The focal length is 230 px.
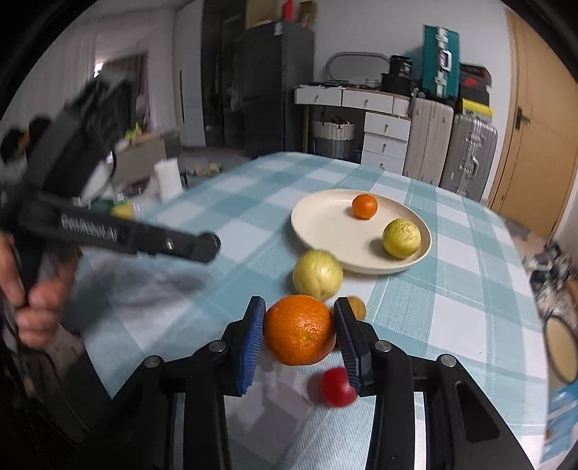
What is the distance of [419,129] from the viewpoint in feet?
4.554

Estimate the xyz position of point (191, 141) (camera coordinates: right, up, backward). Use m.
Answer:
(-1.510, 1.456, -3.026)

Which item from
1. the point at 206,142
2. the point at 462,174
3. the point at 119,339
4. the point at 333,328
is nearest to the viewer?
the point at 333,328

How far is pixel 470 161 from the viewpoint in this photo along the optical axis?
4.074ft

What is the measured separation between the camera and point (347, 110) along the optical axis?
5.783 feet

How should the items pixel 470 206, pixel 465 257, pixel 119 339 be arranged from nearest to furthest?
pixel 119 339
pixel 465 257
pixel 470 206

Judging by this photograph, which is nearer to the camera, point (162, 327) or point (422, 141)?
point (162, 327)

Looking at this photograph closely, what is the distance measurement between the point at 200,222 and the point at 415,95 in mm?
1789

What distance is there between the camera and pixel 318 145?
6.413 ft

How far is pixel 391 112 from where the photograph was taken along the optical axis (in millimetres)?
1442

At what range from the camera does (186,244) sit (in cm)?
13.9

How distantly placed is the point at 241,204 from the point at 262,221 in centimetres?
7.4

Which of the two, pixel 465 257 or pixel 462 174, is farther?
pixel 462 174

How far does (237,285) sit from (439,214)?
414 mm

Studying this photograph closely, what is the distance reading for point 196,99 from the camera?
2547 mm

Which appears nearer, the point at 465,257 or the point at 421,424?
the point at 421,424

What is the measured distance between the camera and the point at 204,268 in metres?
0.265

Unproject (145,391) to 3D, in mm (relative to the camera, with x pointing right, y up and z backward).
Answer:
(-45, -46, -45)

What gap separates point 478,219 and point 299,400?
0.536m

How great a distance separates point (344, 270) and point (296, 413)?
172mm

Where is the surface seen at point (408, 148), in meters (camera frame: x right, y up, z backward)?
(0.950, 0.715, -1.521)

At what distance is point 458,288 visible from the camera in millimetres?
233

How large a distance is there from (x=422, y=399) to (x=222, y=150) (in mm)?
3121
